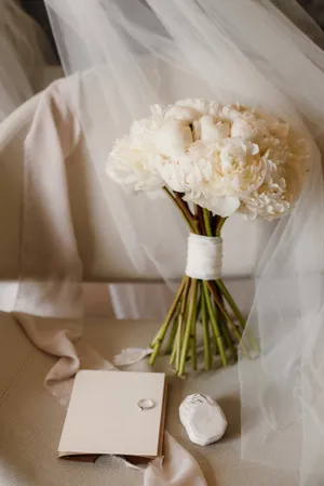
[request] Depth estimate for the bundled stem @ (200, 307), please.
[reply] ~1145 mm
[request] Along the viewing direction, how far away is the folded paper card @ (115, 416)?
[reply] ~1051 mm
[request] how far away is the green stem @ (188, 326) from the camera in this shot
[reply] ~1118 mm
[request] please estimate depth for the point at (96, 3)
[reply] ~1044 mm
